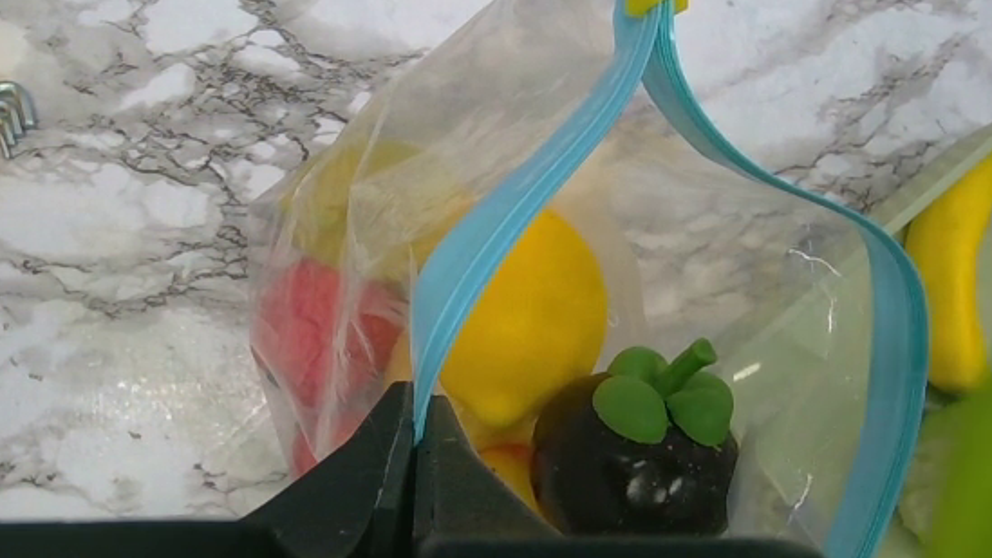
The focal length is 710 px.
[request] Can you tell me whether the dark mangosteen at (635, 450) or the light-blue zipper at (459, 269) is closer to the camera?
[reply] The light-blue zipper
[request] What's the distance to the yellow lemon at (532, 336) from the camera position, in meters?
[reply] 0.233 m
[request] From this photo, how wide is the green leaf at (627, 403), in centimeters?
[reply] 2.3 cm
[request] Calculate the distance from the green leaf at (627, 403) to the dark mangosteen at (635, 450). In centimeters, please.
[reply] 1.4 cm
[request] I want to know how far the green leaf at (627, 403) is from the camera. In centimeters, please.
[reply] 20.6 cm
